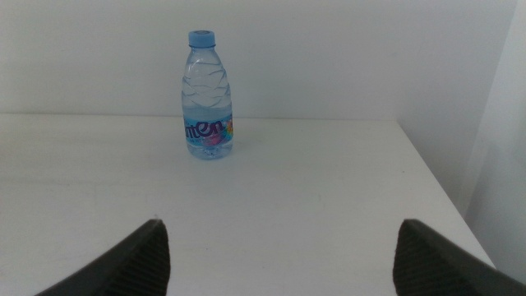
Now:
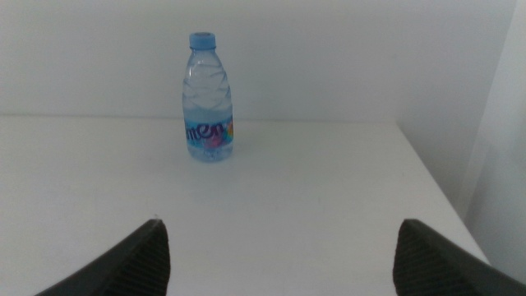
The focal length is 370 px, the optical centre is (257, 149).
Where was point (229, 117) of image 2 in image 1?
[229, 115]
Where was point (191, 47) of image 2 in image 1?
[191, 45]
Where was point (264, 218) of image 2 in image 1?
[264, 216]
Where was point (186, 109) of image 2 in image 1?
[185, 107]
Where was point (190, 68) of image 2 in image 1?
[189, 66]
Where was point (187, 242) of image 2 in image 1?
[187, 240]
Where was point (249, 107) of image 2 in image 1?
[249, 105]
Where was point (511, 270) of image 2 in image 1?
[512, 269]
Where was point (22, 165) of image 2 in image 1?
[21, 164]
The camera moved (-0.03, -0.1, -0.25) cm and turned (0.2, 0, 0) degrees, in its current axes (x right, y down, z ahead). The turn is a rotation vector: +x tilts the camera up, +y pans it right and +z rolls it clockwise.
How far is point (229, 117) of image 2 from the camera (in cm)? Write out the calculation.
In image 1: (229, 115)
Lens distortion: small
Corrected for the turn = (229, 115) rotated by (-0.2, 0, 0) degrees = (229, 116)
Parallax in y = 116 - 117 = -1 px, too small to triangulate
Depth by eye ≈ 51.1 cm
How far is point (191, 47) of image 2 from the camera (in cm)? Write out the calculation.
In image 1: (191, 45)
Lens distortion: small
Corrected for the turn = (191, 45) rotated by (-0.2, 0, 0) degrees = (191, 46)
Parallax in y = 46 - 47 = -1 px, too small to triangulate
Depth by eye ≈ 46.9 cm
